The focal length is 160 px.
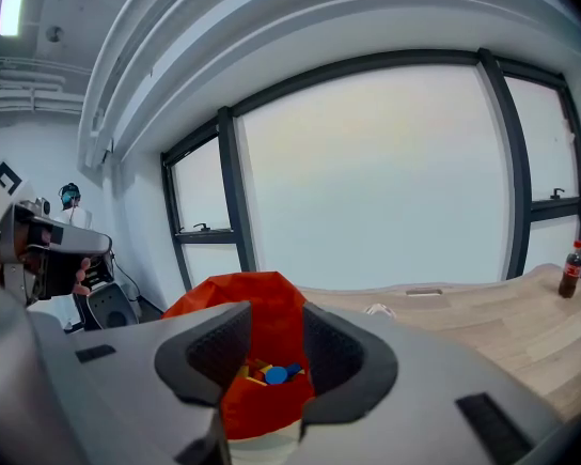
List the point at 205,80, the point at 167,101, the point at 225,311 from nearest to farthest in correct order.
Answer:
the point at 225,311, the point at 205,80, the point at 167,101

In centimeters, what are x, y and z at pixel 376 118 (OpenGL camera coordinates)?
(44.2, 56.1, -65.6)

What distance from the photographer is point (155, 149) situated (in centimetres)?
111.7

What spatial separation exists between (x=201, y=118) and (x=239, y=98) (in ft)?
1.111

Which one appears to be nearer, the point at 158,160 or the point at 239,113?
the point at 239,113

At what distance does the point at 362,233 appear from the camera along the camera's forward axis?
0.815m

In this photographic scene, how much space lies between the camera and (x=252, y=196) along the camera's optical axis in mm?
1035

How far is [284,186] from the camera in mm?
931

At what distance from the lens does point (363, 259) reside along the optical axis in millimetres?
838

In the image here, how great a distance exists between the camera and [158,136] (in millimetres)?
941

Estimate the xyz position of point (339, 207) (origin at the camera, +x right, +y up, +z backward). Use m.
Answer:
(0.257, 0.128, -0.834)

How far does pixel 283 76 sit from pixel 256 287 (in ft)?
3.460

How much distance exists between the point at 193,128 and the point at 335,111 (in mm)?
1080

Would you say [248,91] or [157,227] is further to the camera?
[157,227]

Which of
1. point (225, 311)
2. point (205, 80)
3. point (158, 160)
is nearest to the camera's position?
point (225, 311)

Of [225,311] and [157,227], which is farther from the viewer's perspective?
[157,227]

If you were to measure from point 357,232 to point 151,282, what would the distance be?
210.1cm

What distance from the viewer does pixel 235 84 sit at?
2.198ft

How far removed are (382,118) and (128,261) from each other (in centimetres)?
320.0

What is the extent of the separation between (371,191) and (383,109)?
431mm

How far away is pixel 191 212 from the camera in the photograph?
1.309m

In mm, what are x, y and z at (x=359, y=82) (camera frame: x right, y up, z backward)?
(383, 778, -630)

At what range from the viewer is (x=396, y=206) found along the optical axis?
2.367ft
